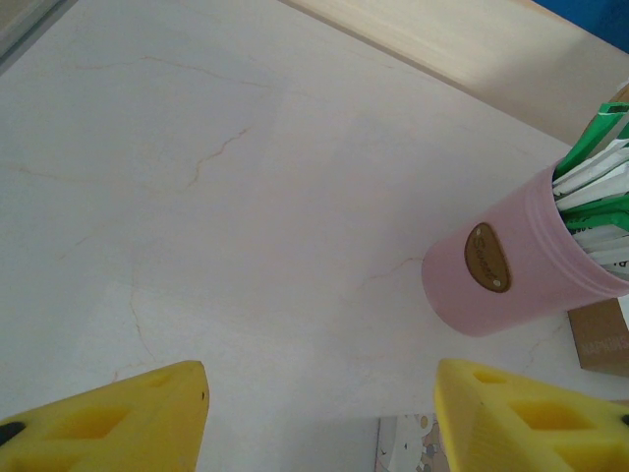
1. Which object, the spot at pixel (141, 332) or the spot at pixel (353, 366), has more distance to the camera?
the spot at pixel (353, 366)
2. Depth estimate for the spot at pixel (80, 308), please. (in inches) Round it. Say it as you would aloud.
eleven inches
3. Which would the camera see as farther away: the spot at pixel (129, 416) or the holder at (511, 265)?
the holder at (511, 265)
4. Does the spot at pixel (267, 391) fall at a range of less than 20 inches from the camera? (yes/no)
yes
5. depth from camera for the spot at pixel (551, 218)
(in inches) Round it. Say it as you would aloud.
ten inches
